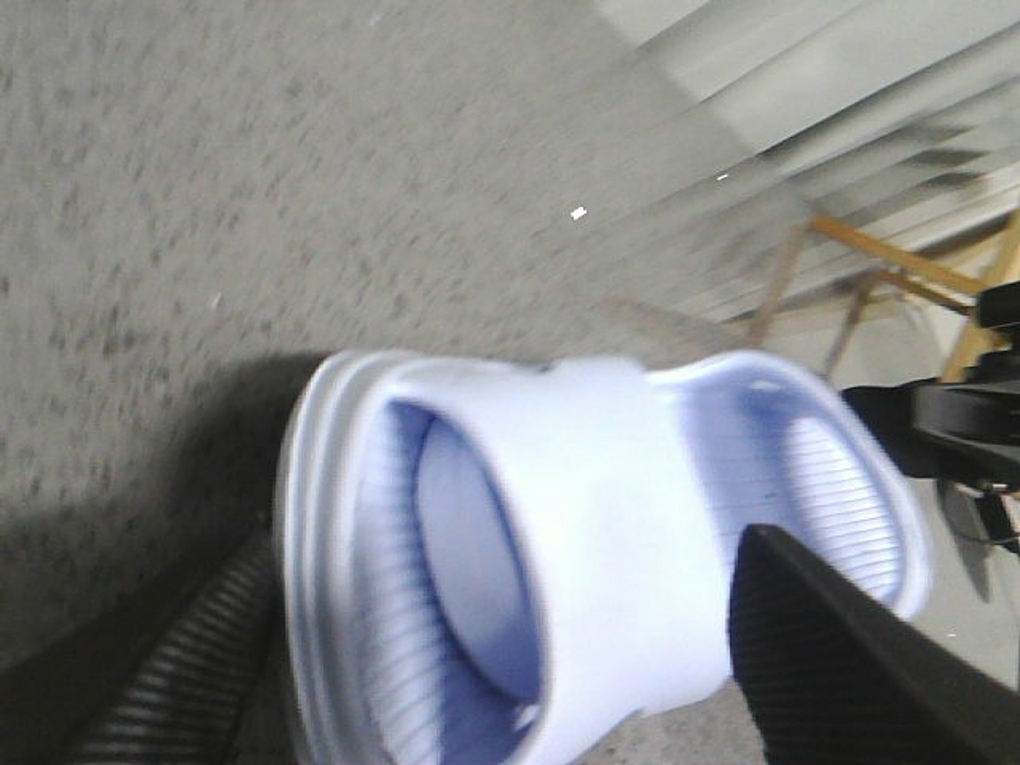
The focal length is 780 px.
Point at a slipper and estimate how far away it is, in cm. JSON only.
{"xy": [507, 537], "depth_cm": 14.5}
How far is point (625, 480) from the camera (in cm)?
16.7
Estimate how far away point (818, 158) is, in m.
0.853
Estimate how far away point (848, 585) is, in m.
0.096
